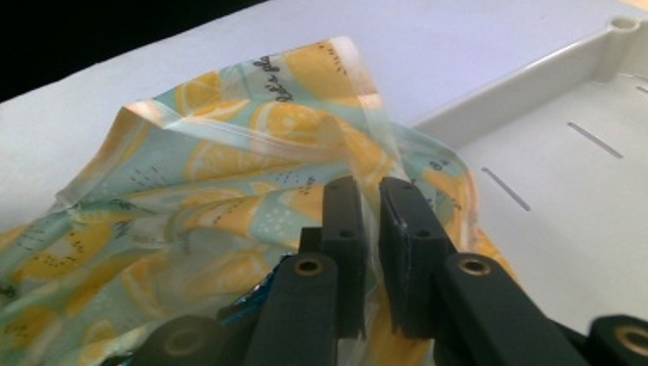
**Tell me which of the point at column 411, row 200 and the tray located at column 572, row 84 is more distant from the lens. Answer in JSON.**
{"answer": "tray located at column 572, row 84"}

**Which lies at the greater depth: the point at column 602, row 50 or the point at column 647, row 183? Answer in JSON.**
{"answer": "point at column 602, row 50"}

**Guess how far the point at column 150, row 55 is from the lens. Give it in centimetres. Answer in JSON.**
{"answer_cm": 36.2}

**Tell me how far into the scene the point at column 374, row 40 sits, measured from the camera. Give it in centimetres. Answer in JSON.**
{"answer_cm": 31.2}

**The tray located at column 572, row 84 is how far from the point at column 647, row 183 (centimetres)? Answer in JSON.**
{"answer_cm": 7.7}

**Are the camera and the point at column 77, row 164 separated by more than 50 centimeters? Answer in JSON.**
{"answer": false}

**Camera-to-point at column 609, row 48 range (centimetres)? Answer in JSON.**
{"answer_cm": 21.7}

